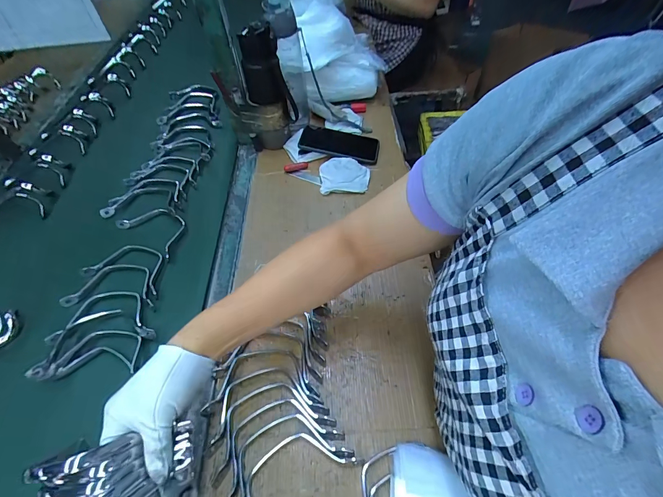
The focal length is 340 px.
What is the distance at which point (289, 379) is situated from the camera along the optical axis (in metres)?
0.447

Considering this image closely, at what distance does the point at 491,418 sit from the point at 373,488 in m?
0.212

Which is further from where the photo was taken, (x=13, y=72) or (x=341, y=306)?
(x=13, y=72)

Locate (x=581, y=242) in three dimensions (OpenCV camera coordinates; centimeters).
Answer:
(13.4, -0.3, 18.4)

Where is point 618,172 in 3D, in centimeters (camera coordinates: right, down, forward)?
(14.8, -3.9, 17.8)

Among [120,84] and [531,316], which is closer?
[531,316]

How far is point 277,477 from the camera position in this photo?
38.1cm

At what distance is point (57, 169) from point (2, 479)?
566 mm

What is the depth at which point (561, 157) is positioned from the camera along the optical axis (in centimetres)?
20.5

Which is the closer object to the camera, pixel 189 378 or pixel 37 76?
pixel 189 378

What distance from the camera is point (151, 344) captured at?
1.574 ft

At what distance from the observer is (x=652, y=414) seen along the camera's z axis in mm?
149

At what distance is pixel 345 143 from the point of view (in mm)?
723

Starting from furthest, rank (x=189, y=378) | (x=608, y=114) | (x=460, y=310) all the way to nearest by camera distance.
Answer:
1. (x=189, y=378)
2. (x=460, y=310)
3. (x=608, y=114)

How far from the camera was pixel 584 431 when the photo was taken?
176mm

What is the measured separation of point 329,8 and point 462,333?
79.4 cm

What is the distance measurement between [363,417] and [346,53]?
76.9 centimetres

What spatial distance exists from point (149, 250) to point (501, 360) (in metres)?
0.547

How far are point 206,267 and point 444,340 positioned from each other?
449mm

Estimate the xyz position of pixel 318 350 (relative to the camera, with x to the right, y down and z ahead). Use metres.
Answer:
(-0.018, 0.139, 0.467)

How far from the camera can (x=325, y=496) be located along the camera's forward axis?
37.0cm

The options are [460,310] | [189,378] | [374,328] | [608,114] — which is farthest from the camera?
[374,328]

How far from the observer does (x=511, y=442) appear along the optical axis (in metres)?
0.215
